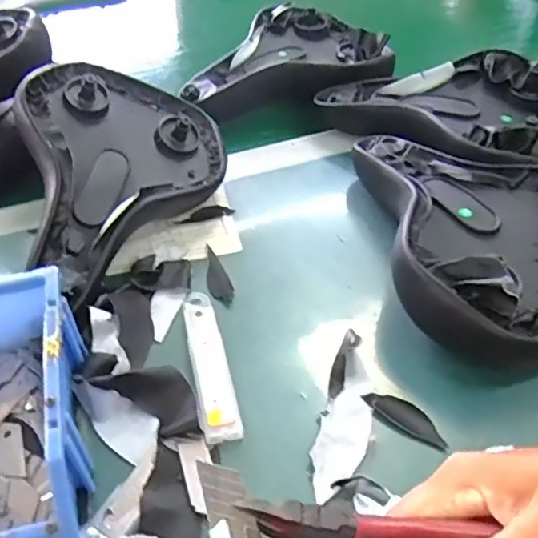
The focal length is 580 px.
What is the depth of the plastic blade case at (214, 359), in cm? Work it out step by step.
Edges: (191, 293), (226, 441)
True size ~ 11.1 cm
Size in pixels = sqrt((226 - 191)**2 + (441 - 293)**2) = 152 px
Depth = focal length * true size / size in pixels = 580 * 11.1 / 152 = 42.4 cm
